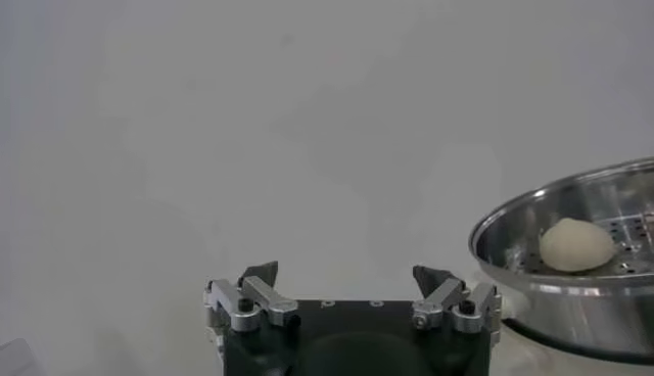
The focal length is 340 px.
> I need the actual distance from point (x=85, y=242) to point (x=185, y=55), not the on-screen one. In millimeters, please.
It's about 422 mm.
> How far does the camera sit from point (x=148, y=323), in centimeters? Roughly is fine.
That's 66 cm.
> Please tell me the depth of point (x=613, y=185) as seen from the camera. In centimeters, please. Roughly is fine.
Around 44 cm.
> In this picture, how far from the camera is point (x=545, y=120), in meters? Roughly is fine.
0.71 m.
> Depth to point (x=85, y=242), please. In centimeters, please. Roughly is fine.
Estimated at 66 cm.
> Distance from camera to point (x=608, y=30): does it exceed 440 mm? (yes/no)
Yes
